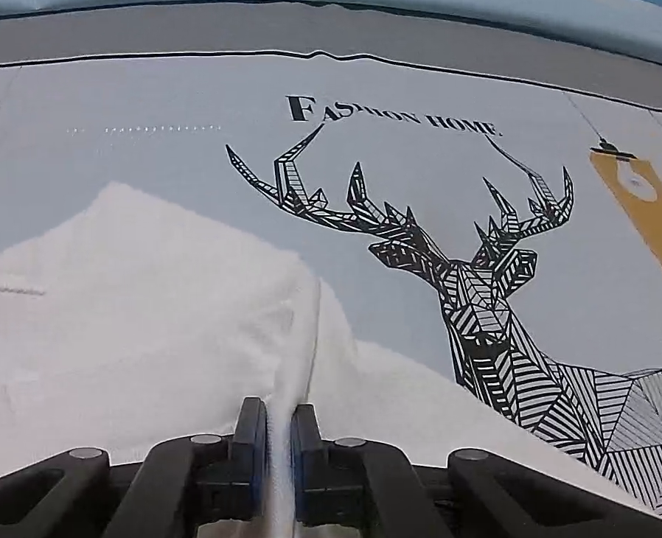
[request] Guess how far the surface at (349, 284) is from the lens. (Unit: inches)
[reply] Around 8.3 in.
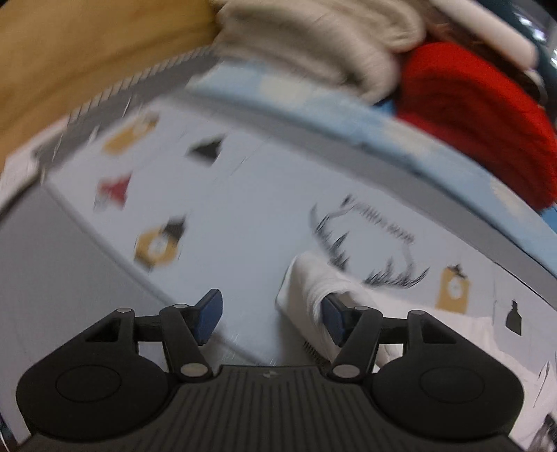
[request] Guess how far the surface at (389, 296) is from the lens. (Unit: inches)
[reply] Around 10.3 in.
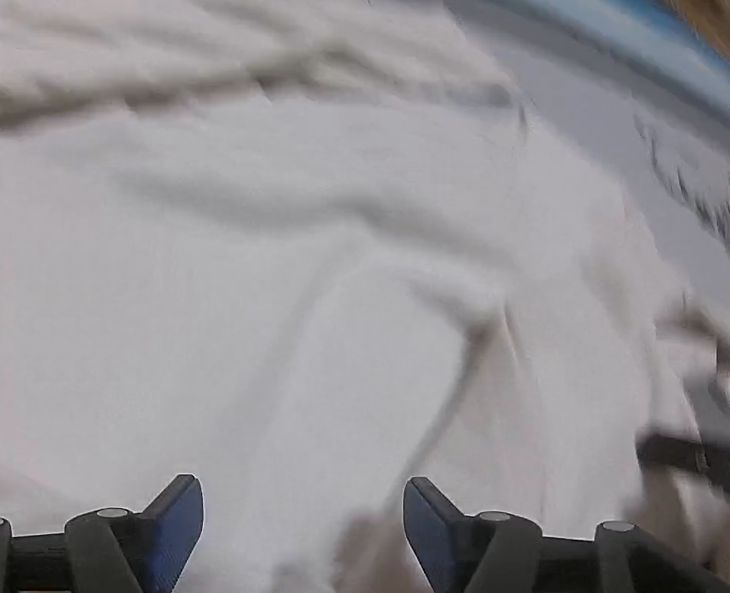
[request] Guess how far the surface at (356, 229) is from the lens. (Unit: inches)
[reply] Around 10.1 in.
